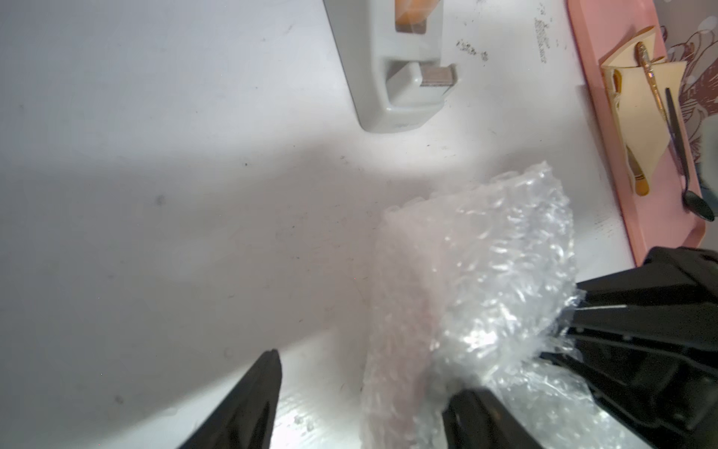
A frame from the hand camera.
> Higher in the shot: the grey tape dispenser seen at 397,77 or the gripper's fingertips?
the grey tape dispenser seen at 397,77
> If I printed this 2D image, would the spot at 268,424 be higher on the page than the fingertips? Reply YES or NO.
NO
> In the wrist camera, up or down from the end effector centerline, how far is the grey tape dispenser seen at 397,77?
up 9.1 cm
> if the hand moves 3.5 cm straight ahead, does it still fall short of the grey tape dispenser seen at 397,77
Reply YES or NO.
YES
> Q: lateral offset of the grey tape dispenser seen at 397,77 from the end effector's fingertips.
right 2.0 cm
